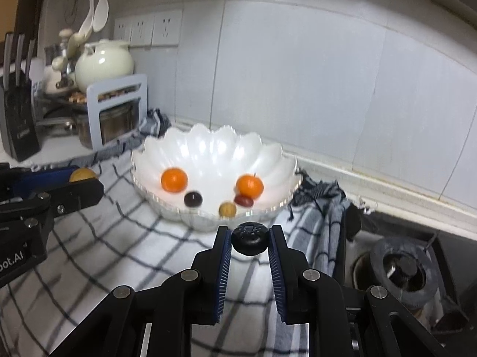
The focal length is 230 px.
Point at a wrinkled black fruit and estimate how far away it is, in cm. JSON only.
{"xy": [249, 238], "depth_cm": 11.7}
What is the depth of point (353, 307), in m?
0.062
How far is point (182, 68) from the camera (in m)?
0.490
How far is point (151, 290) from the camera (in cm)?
7.3
